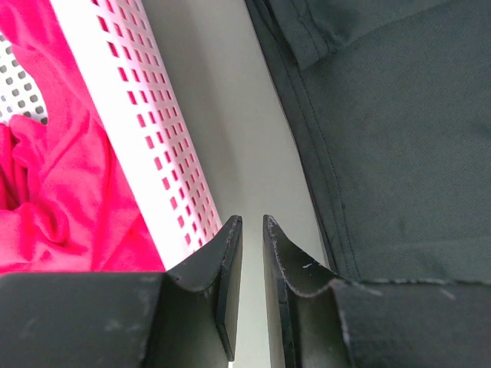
Using clock directions with 12 straight ahead, is the black cloth at (382, 83) nearer 9 o'clock or 3 o'clock for someone behind the camera facing the same way?
Answer: 3 o'clock
Drag the black cloth at (382, 83) horizontally toward the nearest side edge of the frame. Which of its sides is at the front, left or right?
Answer: right
